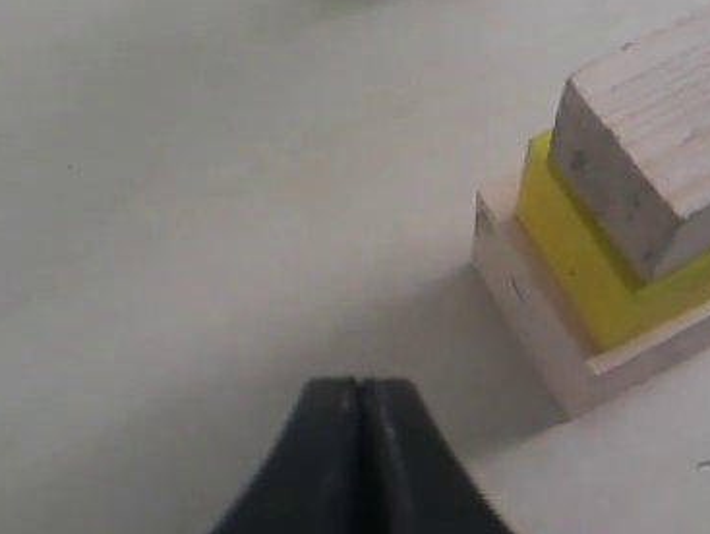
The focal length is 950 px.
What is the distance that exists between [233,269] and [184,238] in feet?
0.10

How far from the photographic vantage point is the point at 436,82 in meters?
0.47

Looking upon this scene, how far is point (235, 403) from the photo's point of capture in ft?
1.38

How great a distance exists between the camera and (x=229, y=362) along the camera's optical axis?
1.402 ft

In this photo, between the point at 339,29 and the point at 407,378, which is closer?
the point at 407,378

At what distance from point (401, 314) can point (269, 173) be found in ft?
0.32

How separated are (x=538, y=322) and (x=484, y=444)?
67 millimetres

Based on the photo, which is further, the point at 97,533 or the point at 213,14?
the point at 213,14

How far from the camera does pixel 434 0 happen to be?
490 millimetres

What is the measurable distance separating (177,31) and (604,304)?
0.957 ft

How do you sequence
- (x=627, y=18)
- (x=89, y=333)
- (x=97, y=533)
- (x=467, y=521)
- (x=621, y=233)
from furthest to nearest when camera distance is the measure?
(x=627, y=18), (x=89, y=333), (x=97, y=533), (x=621, y=233), (x=467, y=521)

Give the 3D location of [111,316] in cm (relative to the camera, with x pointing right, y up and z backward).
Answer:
(-11.2, -2.2, -44.0)

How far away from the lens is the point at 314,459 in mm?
95

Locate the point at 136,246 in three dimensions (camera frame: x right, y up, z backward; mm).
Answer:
(-103, 10, -452)

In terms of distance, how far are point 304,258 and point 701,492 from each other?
0.19 meters

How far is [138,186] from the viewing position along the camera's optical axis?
1.521 feet

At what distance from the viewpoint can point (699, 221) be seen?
0.24m

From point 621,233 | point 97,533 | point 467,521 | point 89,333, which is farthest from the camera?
point 89,333

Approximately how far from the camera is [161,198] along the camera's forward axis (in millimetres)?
460

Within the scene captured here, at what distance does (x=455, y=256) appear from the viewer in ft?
1.43

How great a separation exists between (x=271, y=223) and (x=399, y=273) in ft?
0.22

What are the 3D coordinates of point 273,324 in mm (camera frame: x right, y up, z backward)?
(-37, -26, -432)

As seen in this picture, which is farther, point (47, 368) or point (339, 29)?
point (339, 29)
